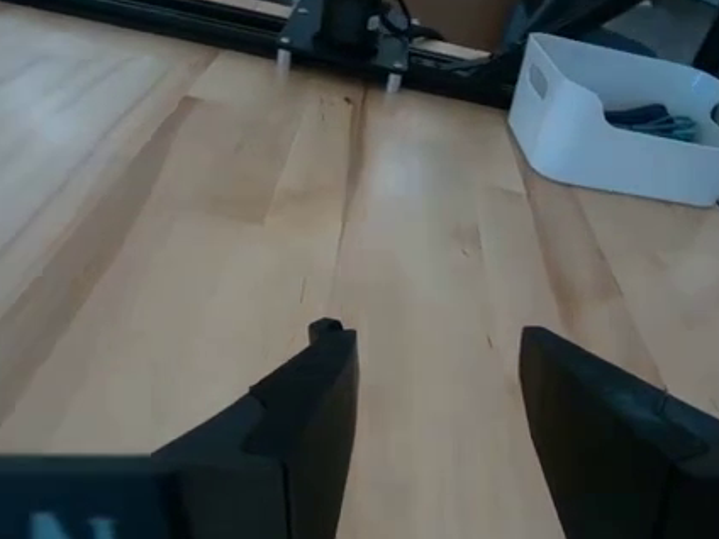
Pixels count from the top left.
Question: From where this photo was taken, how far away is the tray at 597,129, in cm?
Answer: 41.3

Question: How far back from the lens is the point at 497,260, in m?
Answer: 0.347

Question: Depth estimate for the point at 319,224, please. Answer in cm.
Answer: 34.3

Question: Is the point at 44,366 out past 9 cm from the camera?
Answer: Yep.

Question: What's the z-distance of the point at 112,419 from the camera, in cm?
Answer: 21.9

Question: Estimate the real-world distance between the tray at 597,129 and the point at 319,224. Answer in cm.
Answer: 23.5

